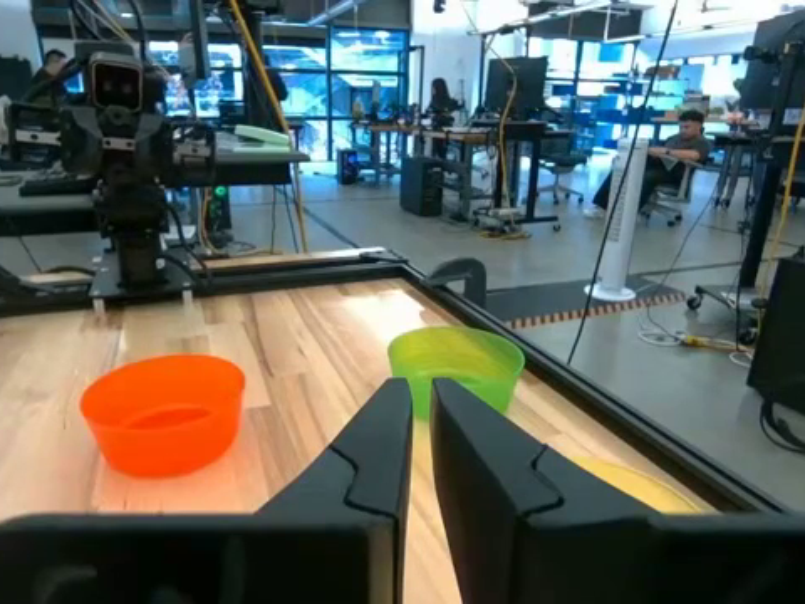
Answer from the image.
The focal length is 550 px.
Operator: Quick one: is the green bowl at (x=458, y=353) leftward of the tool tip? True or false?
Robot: False.
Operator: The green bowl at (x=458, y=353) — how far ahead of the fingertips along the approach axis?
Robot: 37.6 cm.
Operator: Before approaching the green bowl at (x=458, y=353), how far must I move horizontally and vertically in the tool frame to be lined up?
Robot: Right by 6.7 cm; down by 16.9 cm.
